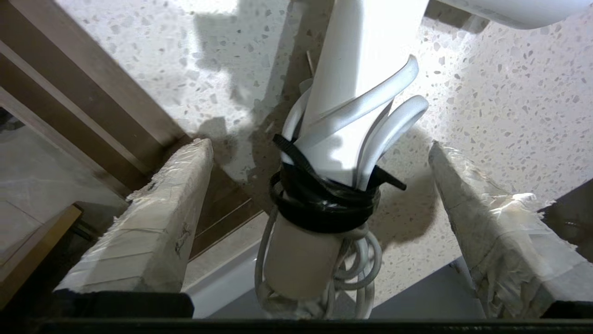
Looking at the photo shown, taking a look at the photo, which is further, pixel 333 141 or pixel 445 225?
pixel 445 225

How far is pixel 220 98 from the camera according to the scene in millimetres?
165

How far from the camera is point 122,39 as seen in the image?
0.478ft

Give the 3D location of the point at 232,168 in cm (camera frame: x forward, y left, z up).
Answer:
(18.5, 4.0, 0.0)

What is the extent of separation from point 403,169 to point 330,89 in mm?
108

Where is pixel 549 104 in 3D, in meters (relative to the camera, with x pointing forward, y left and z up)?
(0.205, -0.177, 0.044)

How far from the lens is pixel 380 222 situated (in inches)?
8.95

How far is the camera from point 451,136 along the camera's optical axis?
0.664 ft

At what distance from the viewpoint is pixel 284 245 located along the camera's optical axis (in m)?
0.146

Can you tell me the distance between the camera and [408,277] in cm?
26.6

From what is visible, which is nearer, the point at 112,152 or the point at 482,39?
the point at 482,39

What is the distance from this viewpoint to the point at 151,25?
145mm

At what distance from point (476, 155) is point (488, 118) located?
0.091 feet

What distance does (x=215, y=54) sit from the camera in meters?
0.156

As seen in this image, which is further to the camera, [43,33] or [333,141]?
[43,33]

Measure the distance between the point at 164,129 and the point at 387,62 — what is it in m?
0.713

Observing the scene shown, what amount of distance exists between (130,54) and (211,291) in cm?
50.4

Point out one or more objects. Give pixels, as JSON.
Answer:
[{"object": "cord", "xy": [364, 105]}, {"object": "black tie", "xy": [324, 204]}]
